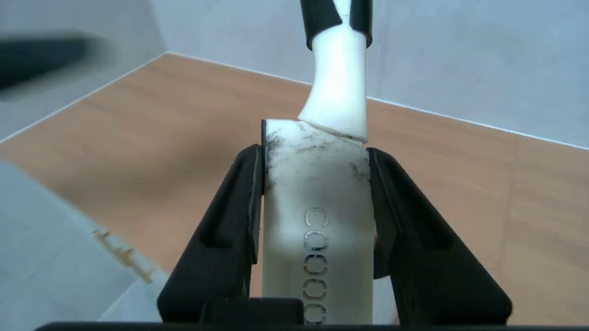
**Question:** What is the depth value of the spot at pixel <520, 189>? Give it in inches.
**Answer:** 21.8 in

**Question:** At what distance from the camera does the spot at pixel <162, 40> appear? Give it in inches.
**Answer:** 40.7 in

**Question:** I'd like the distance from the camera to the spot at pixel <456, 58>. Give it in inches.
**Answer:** 24.2 in

